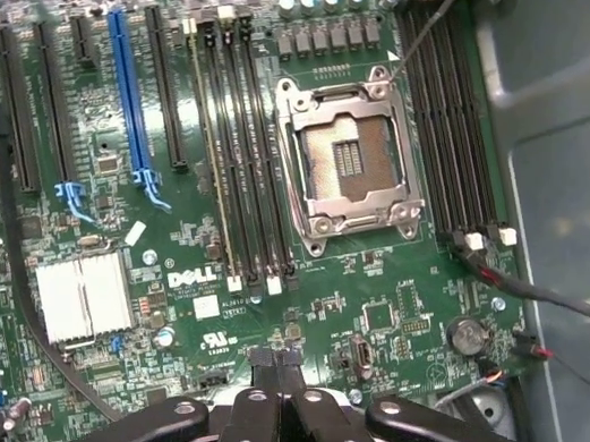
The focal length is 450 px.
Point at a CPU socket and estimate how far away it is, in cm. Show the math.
Location: (348, 160)
Endpoints: (335, 85), (361, 230)
Apparent size = √((361 − 335)² + (230 − 85)²) = 147 px
Real size ≈ 8.4 cm
Distance from the camera = focal length × real size / apparent size = 450 × 8.4 / 147 = 25.7 cm
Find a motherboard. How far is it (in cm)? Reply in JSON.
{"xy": [239, 181], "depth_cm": 25.1}
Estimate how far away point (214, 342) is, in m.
0.251
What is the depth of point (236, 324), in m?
0.252
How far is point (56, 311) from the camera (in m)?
0.234
